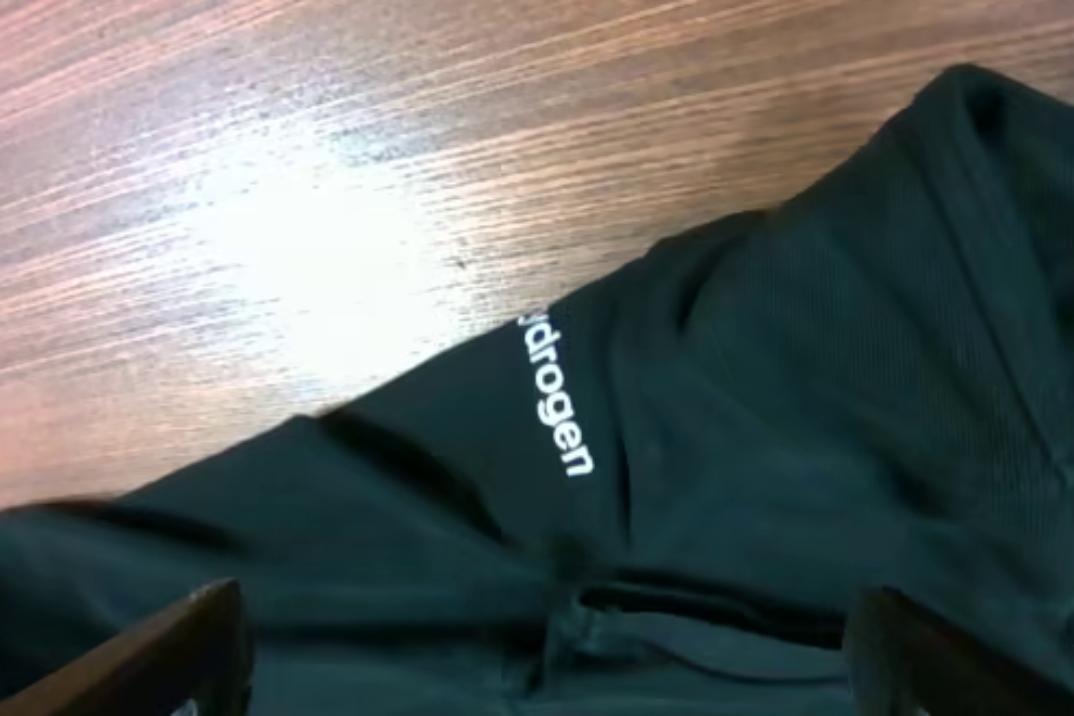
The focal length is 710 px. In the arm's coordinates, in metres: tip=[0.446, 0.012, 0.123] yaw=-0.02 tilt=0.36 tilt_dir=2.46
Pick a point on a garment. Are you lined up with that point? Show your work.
Garment: pixel (905, 385)
Going straight down, the gripper lands at: (688, 386)
Error right in the image ≈ 0.057 m
Error up in the image ≈ 0.012 m
Image right, in the arm's axes = (cos(yaw), sin(yaw)) = (cos(-0.02), sin(-0.02)) = (1.000, -0.020)
Image up, in the arm's axes = (-sin(yaw), cos(yaw)) = (0.020, 1.000)
Move = error right × image right + error up × image up = 0.057 × (1.000, -0.020) + 0.012 × (0.020, 1.000) = (0.057, 0.011) m
New position = tip + move = (0.446, 0.012) + (0.057, 0.011) = (0.503, 0.023) m
Length of the move = √(0.057² + 0.011²) = 0.058 m
Lined up (within 0.02 m)? 0.058 ≥ 0.02, so no
